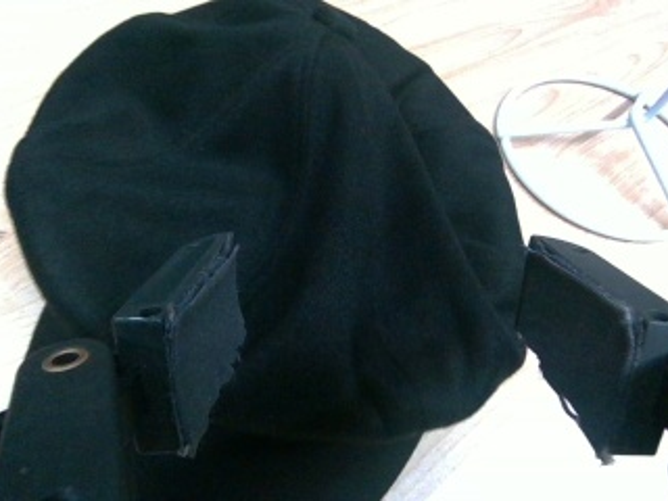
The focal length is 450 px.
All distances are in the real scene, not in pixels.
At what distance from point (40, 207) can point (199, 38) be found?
3.69 inches

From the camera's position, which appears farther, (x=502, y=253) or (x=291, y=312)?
(x=502, y=253)

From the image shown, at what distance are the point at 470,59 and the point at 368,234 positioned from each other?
8.88 inches

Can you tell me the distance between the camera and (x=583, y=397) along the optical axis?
0.079 meters

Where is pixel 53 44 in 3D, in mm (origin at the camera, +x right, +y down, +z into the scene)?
(-180, -132, 291)

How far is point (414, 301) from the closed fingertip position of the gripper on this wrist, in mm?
43

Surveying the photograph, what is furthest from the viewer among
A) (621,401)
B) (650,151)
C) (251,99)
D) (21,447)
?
(650,151)

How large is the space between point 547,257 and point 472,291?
63 mm

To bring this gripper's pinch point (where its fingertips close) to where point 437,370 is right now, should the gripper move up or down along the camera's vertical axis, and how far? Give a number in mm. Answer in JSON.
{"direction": "down", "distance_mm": 30}

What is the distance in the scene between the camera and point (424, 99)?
9.18 inches

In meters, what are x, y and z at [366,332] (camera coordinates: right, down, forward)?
(0.010, 0.026, 0.141)

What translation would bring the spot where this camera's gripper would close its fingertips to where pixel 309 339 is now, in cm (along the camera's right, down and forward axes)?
(-1.8, 1.9, 2.1)

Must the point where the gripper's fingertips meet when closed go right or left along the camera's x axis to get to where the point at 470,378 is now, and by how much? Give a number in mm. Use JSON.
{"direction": "right", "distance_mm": 33}

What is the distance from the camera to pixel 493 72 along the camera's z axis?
316 millimetres

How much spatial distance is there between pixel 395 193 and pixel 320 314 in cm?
5.6

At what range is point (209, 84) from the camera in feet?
0.620

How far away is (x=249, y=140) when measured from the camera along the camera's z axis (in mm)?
184

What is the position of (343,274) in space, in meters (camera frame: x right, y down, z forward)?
(0.003, 0.008, 0.148)

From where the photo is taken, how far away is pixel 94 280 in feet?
0.477

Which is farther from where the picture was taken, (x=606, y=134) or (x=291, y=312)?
(x=606, y=134)

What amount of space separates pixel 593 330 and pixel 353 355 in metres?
0.072

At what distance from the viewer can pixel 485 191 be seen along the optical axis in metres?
0.209

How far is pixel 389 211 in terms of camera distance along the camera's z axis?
6.45 inches

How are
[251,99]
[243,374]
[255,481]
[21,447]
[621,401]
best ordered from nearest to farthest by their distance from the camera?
1. [21,447]
2. [621,401]
3. [243,374]
4. [255,481]
5. [251,99]

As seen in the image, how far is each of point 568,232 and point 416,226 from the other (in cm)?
13.7

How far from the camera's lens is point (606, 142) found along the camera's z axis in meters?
0.290

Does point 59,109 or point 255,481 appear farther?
point 59,109
